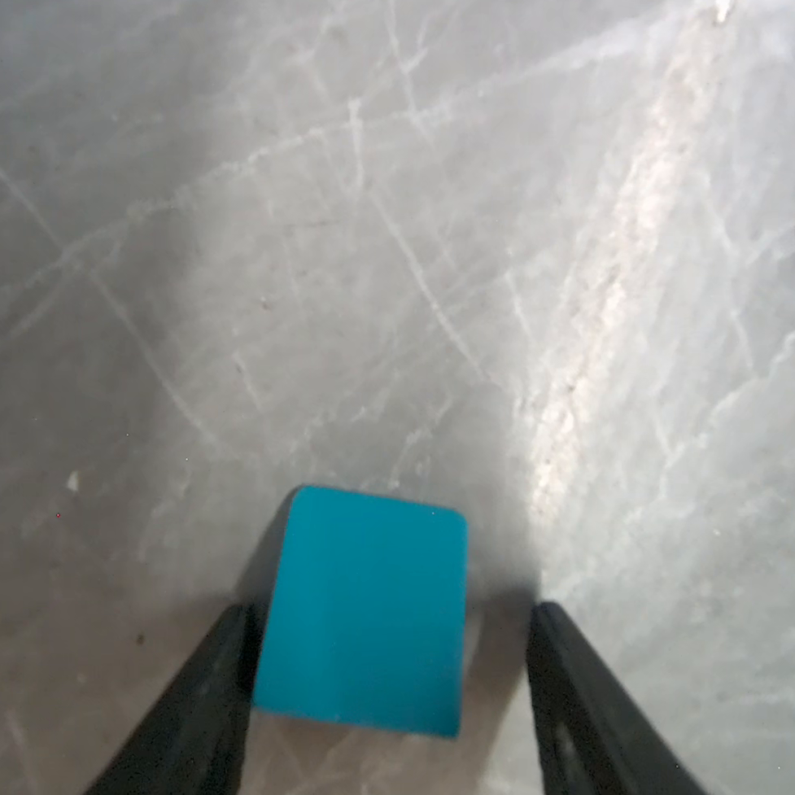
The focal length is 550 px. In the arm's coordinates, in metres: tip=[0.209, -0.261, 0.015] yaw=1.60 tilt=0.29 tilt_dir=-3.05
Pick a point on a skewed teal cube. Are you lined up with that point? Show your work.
Skewed teal cube: pixel (361, 640)
Spot straight below the gripper: (389, 641)
Gap right in the image ≈ -0.004 m
Gap up in the image ≈ 0.008 m
Image right, in the arm's axes = (cos(yaw), sin(yaw)) = (cos(1.60), sin(1.60)) = (-0.029, 1.000)
Image up, in the arm's axes = (-sin(yaw), cos(yaw)) = (-1.000, -0.029)
Move = gap right × image right + gap up × image up = -0.004 × (-0.029, 1.000) + 0.008 × (-1.000, -0.029) = (-0.008, -0.004) m
Goal = tip + move = (0.209, -0.261) + (-0.008, -0.004) = (0.201, -0.265) m
Distance to move = √((-0.008)² + (-0.004)²) = 0.009 m
Lined up (within 0.02 m)? 0.009 < 0.02, so yes
